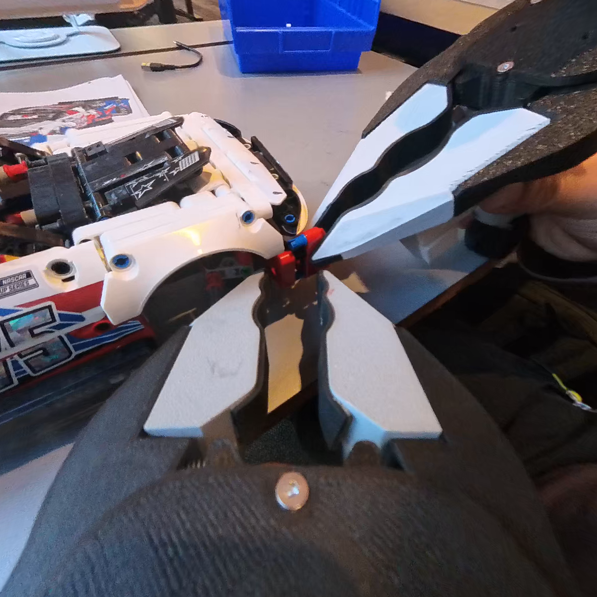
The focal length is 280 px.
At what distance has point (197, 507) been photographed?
0.156 feet

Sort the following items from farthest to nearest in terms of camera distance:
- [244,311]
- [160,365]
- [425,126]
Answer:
[425,126], [244,311], [160,365]

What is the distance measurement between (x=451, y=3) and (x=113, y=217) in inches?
21.91

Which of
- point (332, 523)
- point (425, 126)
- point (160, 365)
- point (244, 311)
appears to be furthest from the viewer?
point (425, 126)

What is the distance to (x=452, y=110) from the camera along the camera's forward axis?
129mm

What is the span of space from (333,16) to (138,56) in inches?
13.47

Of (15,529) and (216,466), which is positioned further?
(15,529)

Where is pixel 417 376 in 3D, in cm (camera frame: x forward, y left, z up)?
(7.7, -3.3, -2.2)

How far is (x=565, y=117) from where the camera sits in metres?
0.10

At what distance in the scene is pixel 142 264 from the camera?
95mm

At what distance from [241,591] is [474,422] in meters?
0.06

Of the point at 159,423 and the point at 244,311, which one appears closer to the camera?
the point at 159,423

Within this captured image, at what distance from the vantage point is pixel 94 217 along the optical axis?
10.7 cm

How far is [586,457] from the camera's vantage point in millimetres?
202

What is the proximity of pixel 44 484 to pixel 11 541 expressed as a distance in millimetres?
18

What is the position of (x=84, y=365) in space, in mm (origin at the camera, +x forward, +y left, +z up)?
(107, 84, -26)

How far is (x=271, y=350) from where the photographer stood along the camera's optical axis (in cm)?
15.2

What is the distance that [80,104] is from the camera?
316 mm

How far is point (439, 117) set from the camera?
0.13 m

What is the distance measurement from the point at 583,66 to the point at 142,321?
18.7 centimetres

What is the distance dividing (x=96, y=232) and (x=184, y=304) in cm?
4.3

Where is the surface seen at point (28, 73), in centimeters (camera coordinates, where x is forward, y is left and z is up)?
(37.0, 36.8, 30.5)
